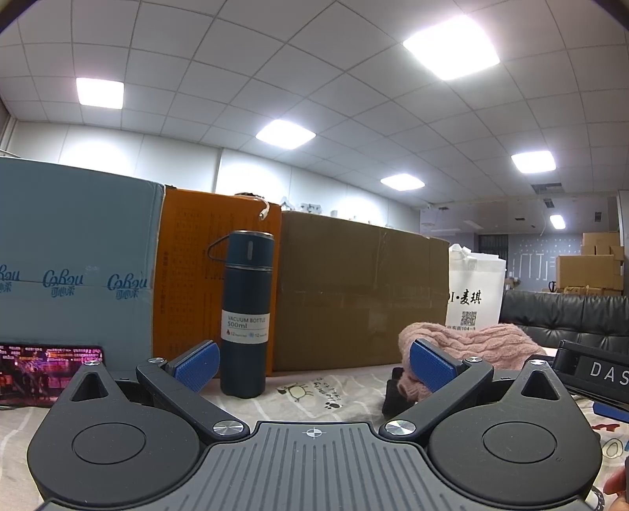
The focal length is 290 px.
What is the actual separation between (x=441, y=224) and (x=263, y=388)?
18.991 feet

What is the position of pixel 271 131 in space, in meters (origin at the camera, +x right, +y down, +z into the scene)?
(-0.547, -1.690, 3.274)

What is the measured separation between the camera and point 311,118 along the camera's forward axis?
291.2cm

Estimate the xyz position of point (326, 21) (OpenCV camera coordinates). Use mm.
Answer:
(68, -1711, 1468)

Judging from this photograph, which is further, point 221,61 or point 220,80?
point 220,80

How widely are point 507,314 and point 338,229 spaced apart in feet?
4.998

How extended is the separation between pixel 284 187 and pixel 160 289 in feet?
13.360

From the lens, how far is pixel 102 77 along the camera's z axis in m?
1.802

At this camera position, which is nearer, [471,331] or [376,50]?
[471,331]

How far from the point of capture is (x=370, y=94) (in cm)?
235.2

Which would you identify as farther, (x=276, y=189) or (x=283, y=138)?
(x=276, y=189)

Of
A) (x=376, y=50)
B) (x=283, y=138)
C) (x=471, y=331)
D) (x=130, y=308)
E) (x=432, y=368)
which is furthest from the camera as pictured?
(x=283, y=138)

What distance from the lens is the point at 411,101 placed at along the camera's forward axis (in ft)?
7.671

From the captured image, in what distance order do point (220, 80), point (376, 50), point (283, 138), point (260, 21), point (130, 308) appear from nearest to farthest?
point (130, 308) < point (260, 21) < point (376, 50) < point (220, 80) < point (283, 138)

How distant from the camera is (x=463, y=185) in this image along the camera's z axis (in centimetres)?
409.1

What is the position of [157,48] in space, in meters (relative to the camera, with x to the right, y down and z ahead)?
(-1.310, -1.833, 1.627)

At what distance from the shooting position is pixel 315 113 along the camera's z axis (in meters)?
2.790

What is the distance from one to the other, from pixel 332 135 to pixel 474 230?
12.573 ft

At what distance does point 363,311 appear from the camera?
54.3 centimetres

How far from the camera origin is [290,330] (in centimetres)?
48.5

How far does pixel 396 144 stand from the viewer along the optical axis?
3246 millimetres

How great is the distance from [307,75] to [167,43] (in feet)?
4.134

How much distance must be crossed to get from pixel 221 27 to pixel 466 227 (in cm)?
544.9
